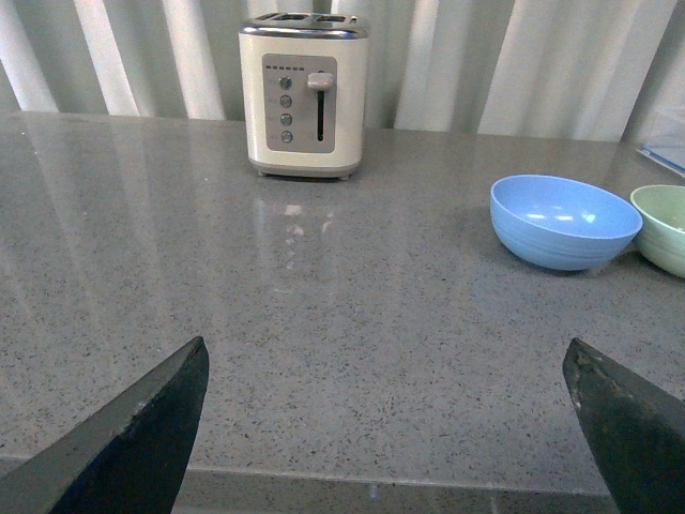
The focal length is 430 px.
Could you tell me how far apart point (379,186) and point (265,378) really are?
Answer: The estimated distance from point (265,378) to point (379,186) is 34.5 cm.
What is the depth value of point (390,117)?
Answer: From where the picture was taken, point (390,117) is about 80.7 cm away.
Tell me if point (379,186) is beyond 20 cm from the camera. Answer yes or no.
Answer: yes
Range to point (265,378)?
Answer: The distance between the camera and point (265,378) comes out to 28.2 cm.
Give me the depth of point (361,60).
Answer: The camera is separated from point (361,60) by 48.2 cm.
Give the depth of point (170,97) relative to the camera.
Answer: By my estimate, point (170,97) is 80.7 cm from the camera.
